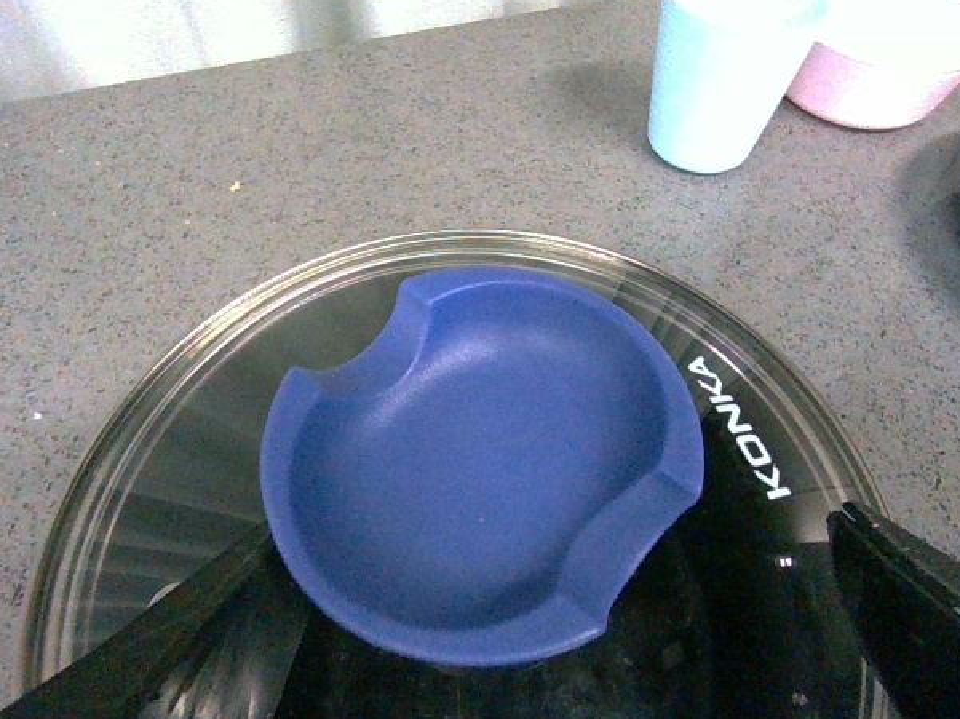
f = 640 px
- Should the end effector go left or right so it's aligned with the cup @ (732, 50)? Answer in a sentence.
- Horizontally, the cup @ (732, 50) is offset from the gripper to the right.
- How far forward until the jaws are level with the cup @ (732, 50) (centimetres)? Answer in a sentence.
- In the pointing direction, the distance still to close between the jaws and the cup @ (732, 50) is 24 centimetres.
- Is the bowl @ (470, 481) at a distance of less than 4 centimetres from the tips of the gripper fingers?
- yes
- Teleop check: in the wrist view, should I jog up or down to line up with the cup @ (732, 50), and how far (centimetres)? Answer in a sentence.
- From the hand camera's perspective, the cup @ (732, 50) is offset from the gripper centerline by 6 centimetres up.
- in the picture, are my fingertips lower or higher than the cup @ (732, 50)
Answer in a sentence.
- The fingertips are lower in the picture.
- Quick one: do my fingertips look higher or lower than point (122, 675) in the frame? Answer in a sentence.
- In the frame, the fingertips appear higher than point (122, 675).
